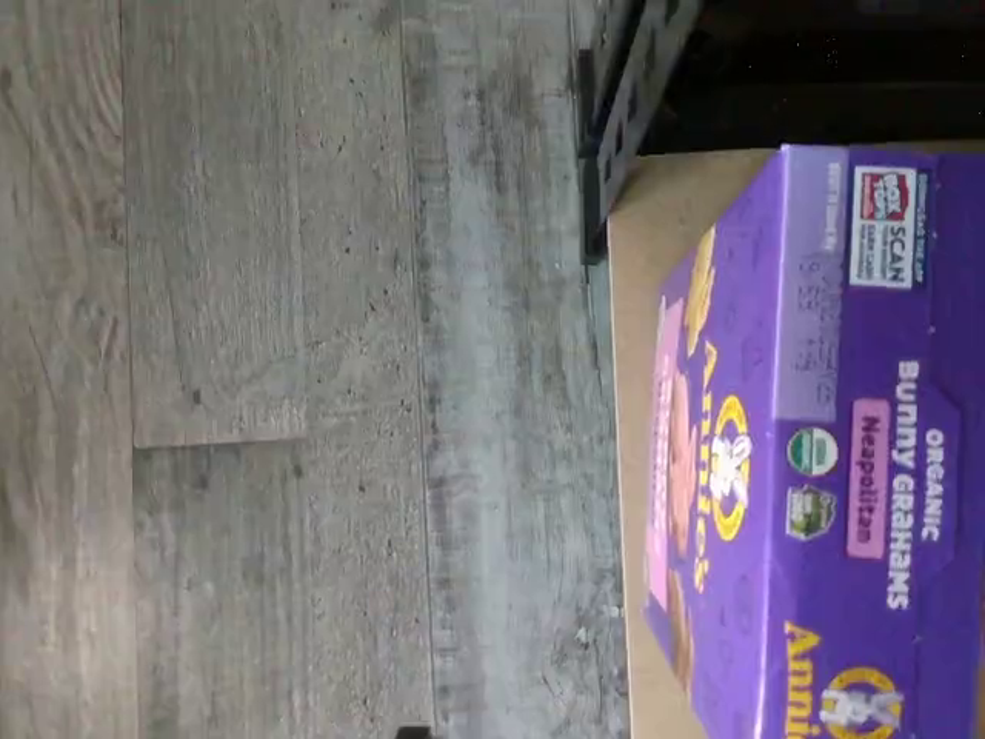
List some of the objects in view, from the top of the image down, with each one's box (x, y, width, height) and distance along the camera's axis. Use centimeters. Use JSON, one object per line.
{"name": "black plastic crate", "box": [577, 0, 408, 262], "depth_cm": 26.0}
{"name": "purple cracker box", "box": [646, 146, 339, 593], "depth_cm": 18.8}

